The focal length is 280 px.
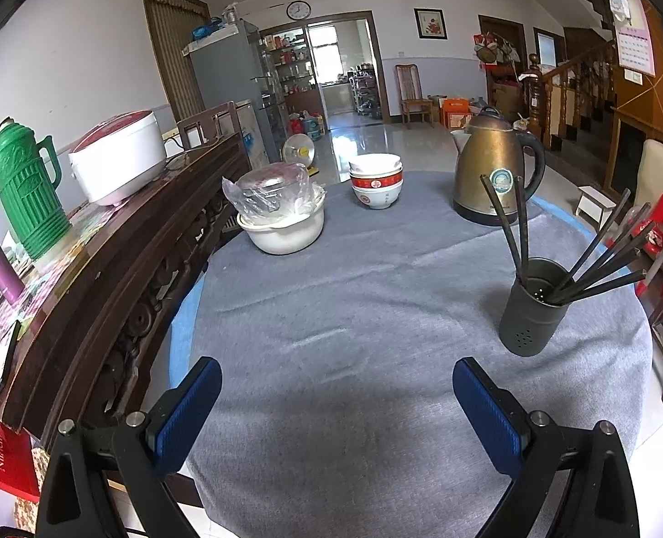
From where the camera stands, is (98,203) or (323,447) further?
(98,203)

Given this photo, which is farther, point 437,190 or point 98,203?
point 437,190

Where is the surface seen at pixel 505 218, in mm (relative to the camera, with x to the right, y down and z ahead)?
(152, -45, 209)

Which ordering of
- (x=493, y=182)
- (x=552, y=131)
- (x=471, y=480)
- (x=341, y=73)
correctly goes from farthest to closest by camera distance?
(x=341, y=73) → (x=552, y=131) → (x=493, y=182) → (x=471, y=480)

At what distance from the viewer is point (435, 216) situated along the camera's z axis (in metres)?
0.555

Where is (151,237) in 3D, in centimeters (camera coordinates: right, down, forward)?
(-33.0, -6.0, 43.6)

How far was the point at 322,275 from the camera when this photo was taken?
0.474m

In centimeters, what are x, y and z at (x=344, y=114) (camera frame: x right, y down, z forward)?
(21.1, -270.8, 437.4)

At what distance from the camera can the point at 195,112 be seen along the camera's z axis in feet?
7.308

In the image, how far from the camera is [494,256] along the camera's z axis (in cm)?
43.0

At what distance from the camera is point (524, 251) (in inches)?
8.30

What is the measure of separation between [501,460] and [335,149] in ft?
11.740

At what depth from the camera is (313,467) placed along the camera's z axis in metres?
0.236

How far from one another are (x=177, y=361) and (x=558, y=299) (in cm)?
51.2

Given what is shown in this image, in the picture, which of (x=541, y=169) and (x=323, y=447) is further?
(x=541, y=169)

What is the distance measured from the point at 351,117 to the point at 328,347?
4836 mm

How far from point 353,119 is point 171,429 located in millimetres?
5013

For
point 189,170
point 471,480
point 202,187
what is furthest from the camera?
point 202,187

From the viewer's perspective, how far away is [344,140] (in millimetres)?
3596

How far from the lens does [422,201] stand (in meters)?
0.617

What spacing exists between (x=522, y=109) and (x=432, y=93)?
148.8cm

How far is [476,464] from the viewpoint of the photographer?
0.660 feet

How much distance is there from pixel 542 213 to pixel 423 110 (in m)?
4.156
